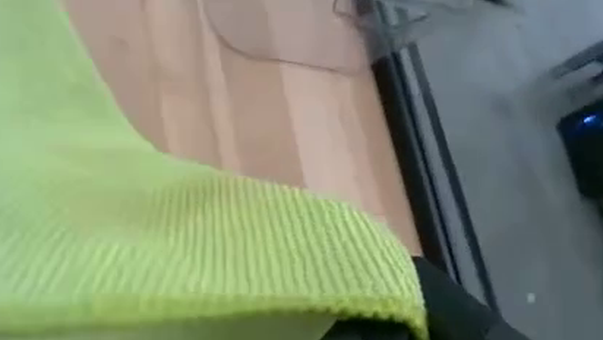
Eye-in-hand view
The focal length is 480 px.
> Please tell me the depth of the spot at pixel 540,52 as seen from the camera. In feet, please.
9.1 feet.
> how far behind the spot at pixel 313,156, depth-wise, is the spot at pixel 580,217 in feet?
That's about 6.6 feet.
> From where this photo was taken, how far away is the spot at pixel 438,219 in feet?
Depth: 1.2 feet.
